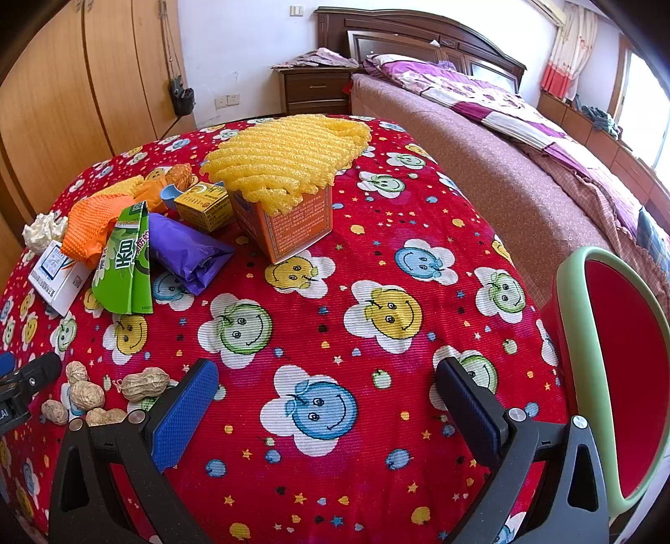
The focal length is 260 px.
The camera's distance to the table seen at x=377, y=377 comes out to 0.105 m.
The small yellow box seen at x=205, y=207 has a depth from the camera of 0.135 m.
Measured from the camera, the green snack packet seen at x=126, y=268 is 0.108 m away.
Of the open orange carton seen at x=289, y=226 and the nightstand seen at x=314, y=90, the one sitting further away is the nightstand.
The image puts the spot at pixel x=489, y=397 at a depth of 0.073 m.
